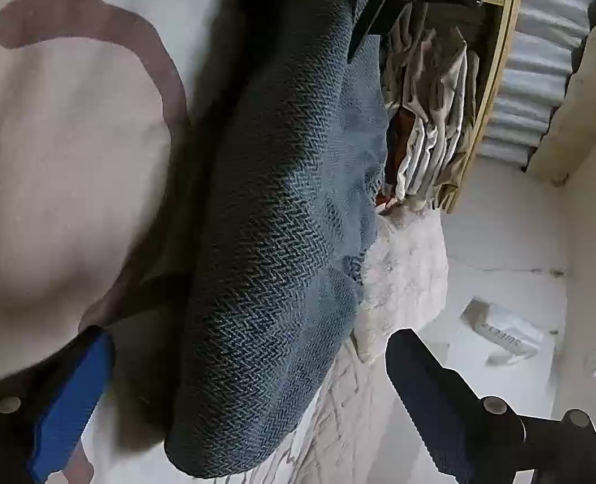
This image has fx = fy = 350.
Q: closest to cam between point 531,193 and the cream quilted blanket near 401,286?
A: cream quilted blanket near 401,286
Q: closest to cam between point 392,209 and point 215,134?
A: point 215,134
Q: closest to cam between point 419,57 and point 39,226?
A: point 39,226
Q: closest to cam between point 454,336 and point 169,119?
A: point 169,119
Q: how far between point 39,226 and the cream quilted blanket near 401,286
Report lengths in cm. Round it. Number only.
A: 85
